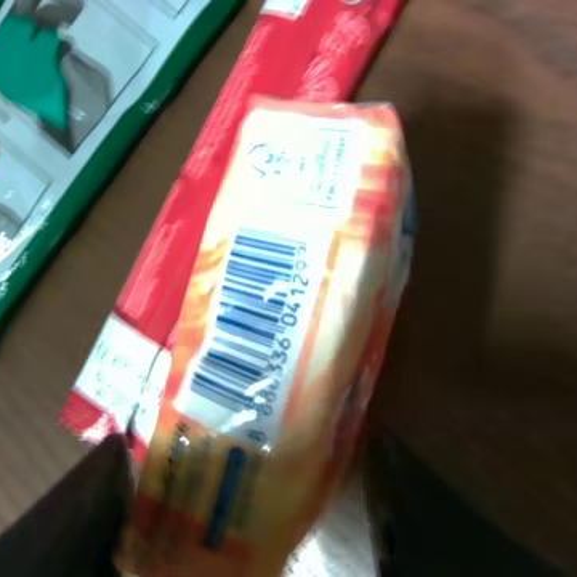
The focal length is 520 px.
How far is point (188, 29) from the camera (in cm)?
13.6
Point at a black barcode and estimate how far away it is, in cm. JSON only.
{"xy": [229, 374], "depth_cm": 7.2}
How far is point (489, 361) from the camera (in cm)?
10.5
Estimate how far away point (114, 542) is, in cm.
8.4
